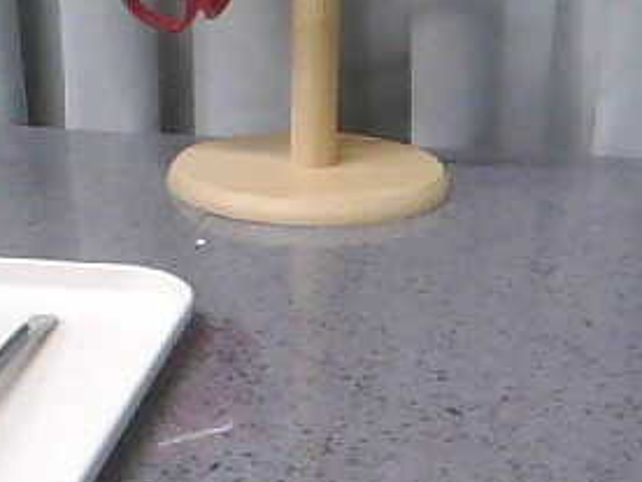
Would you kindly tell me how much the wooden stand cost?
I'm sorry, but I can't tell its price from the photo.
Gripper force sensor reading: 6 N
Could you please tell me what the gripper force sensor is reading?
The gripper force sensor is reading 6 N.
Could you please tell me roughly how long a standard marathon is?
About 42.2 kilometres
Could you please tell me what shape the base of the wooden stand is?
Round, like a disc
Depth to the spot at pixel (x=24, y=417), please.
35.9 cm.
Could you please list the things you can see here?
I can see a wooden stand with a round base, part of a white tray with a metal object on it, part of a red object, a speckled grey countertop and a pale grey curtain.
So how far away from us is the spot at pixel (x=508, y=441) in this picture?
34.8 cm.
Please tell me the depth of the tray located at (x=82, y=413) as seen from the camera.
36.1 cm.
